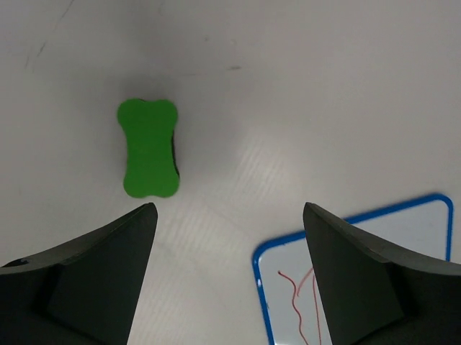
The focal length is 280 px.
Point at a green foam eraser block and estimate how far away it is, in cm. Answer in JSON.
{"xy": [148, 122], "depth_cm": 19.2}
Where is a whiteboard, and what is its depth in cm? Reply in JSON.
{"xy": [418, 224], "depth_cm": 26.7}
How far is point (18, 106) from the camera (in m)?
0.191
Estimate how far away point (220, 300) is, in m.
0.261
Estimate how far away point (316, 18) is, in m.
0.202
